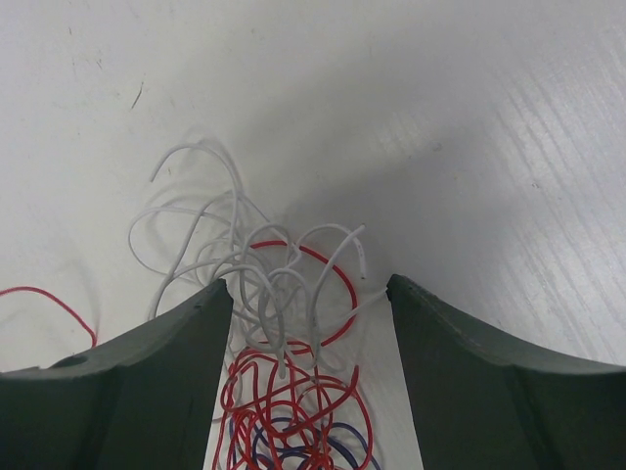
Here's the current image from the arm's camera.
Is the point at (x=157, y=96) more than 80 millimetres from where the picture was taken? (Y/N) -> Y
The point at (x=143, y=82) is how far from the camera? No need to be exact. Spell it out. -> One hundred sixty-nine millimetres
Let me know the depth of the point at (x=470, y=197). No need to be exact. Spell it out. -> One hundred thirty-three millimetres
Camera distance of the point at (x=469, y=162)? No need to be exact. Spell it out. -> One hundred thirty-one millimetres
What is the distance between the camera and the point at (x=55, y=133)? No need to be exact. Spell it out. -> One hundred ninety-four millimetres
Find the depth of the point at (x=277, y=433). No need to be exact. Spell it out. -> One hundred seventy-three millimetres
Taking depth into account, what's the distance between the point at (x=55, y=133) and the point at (x=277, y=433)? No need to be exact. Spell it out. -> One hundred eighty-five millimetres
